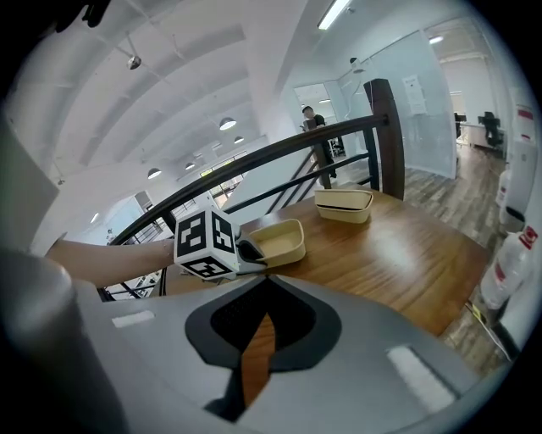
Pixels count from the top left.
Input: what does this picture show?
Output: A wrist-camera view of a wooden table with pale yellow tubs, a marker cube by someone's arm, and a railing with a person behind it.
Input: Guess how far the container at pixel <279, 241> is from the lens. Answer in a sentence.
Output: Measured from the camera, the container at pixel <279, 241> is 0.37 m away.
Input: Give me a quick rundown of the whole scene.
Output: A fisheye view from a gripper looks across a brown wooden table with pale yellow tubs on it, and an arm reaches in from the left by a white cube with black-and-white markers. Behind the table is a dark railing with a person standing beyond it. The room is a bright white office-like space with hanging lamps, glass partitions and a wood-look floor.
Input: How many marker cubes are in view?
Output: Just one
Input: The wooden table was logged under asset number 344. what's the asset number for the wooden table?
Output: 344
